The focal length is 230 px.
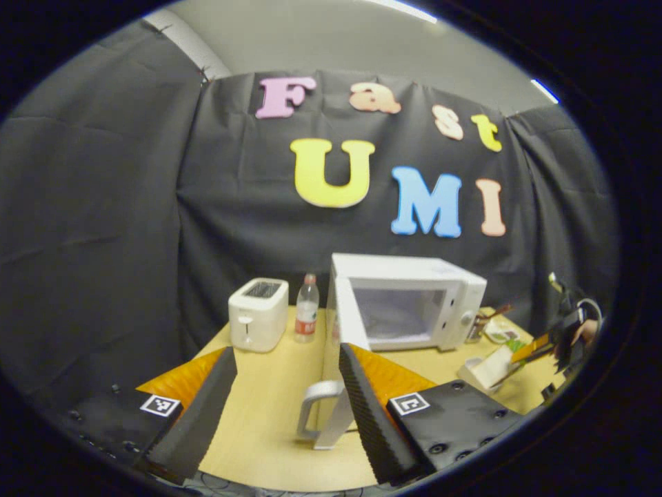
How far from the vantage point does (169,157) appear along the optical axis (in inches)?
24.99

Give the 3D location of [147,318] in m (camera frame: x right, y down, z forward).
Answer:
(-0.667, 0.302, 0.570)

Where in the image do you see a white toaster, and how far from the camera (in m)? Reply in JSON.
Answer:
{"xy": [259, 313], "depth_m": 0.498}

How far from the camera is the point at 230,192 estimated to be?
78.5 cm

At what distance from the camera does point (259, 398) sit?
0.345 m

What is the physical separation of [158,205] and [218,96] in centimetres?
71.8

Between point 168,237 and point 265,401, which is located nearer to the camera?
point 265,401

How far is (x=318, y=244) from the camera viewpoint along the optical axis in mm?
868

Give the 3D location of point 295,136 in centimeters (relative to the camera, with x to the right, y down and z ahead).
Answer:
(-13.1, -55.7, 84.1)

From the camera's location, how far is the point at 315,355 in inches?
21.54

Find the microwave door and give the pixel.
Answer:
(332,366)

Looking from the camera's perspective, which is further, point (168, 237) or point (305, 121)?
point (305, 121)

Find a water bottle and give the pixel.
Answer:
(305, 318)

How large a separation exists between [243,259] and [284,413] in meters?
0.664

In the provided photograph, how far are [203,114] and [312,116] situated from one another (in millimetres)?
519

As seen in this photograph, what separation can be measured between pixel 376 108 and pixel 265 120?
0.538m

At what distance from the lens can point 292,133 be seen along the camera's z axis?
838 millimetres

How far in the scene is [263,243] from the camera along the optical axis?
2.685 feet

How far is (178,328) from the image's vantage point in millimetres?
737
